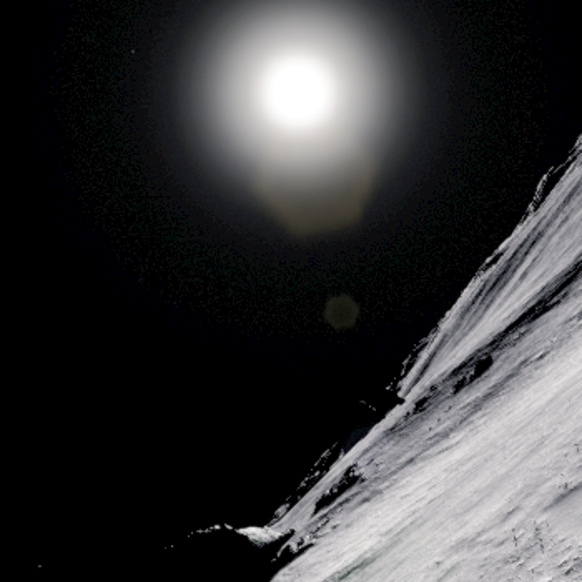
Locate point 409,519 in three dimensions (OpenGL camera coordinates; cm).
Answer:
(408, -782, -1678)

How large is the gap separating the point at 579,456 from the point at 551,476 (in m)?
0.55

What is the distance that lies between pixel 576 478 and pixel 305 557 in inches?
986

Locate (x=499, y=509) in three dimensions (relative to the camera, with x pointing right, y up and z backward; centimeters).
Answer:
(357, -373, -825)

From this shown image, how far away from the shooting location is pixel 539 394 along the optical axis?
20.8 meters

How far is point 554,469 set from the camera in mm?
7899

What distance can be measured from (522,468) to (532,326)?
3651 centimetres

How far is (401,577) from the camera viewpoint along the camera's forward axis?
382 inches

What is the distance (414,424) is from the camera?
145 ft

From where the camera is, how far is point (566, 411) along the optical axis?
11325 mm

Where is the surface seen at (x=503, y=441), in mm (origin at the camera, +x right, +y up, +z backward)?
(6964, -4944, -16131)

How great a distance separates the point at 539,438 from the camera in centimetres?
1098

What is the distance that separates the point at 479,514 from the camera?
910 centimetres

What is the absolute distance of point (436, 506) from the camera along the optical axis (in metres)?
14.7

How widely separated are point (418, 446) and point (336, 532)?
10381 mm

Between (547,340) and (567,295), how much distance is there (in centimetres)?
833

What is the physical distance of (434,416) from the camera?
41.5m
